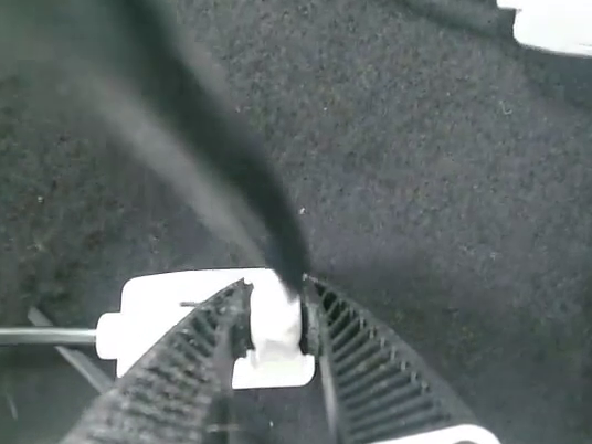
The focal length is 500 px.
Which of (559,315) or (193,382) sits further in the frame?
(559,315)

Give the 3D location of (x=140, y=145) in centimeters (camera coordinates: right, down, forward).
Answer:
(-4.5, -2.2, 14.8)

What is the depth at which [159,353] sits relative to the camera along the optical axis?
0.099m

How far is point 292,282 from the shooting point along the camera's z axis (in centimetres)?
12.9

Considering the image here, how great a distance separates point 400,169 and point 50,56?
10.7cm

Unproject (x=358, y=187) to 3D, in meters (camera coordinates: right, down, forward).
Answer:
(0.018, -0.010, 0.145)

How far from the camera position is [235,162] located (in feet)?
0.483

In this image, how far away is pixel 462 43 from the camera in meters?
0.146

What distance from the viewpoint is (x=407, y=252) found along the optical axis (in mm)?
143

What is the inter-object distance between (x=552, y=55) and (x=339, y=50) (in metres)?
0.062

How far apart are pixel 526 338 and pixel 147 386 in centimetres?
10.5

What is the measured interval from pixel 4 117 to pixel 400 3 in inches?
4.73

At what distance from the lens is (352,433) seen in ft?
0.271

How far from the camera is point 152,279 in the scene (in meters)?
0.144

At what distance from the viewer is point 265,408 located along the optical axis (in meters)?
0.142

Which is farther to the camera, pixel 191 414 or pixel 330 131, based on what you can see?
pixel 330 131
